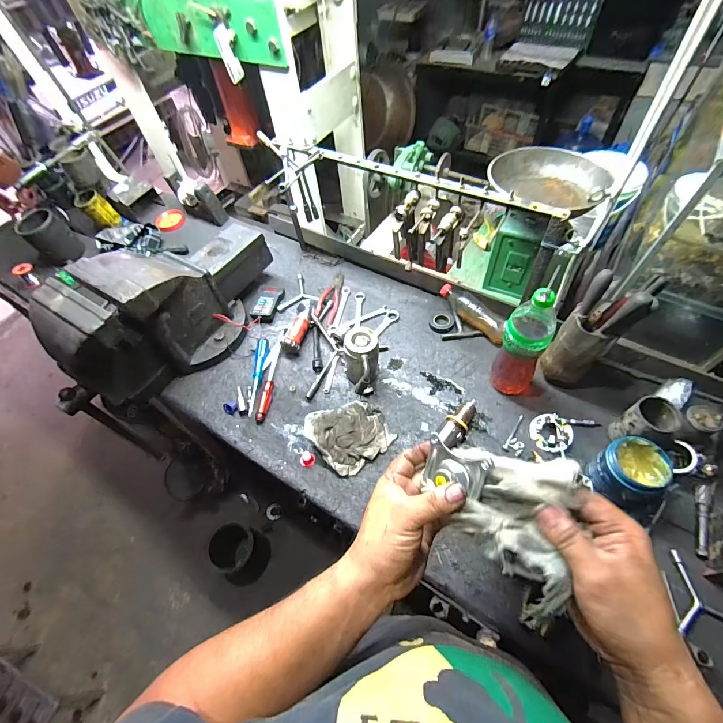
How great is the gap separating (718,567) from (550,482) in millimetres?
487

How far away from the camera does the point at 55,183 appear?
1231mm

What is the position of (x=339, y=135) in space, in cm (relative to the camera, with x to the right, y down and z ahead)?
(-7.8, -79.4, 128.1)

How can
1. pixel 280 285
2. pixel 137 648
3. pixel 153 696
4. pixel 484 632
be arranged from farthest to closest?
pixel 137 648 > pixel 280 285 > pixel 484 632 > pixel 153 696

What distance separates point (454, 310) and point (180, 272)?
620 millimetres

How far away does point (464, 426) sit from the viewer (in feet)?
2.304

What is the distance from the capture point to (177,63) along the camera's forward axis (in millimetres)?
1328

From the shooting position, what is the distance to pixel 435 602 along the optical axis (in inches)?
23.85

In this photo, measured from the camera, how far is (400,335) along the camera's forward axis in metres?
0.899

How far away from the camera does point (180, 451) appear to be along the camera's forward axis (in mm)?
1635

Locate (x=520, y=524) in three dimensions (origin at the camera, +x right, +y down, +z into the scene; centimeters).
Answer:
(14.1, 14.5, 32.4)

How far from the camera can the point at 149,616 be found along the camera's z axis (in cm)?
129.4

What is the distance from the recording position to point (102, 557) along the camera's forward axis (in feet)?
4.768

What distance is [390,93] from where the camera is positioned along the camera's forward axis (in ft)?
7.735

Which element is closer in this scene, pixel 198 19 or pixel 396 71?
pixel 198 19

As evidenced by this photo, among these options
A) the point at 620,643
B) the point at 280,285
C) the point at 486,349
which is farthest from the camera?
the point at 280,285

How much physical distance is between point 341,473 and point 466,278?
654 millimetres

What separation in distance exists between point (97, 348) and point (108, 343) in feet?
0.066

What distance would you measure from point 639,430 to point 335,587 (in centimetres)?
58.5

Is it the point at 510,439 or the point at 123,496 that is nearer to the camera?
the point at 510,439

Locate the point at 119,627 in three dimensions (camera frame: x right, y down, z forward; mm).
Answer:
(-848, 933, 1277)

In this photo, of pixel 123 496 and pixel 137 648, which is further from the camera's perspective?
pixel 123 496

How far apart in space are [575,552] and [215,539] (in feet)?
4.072
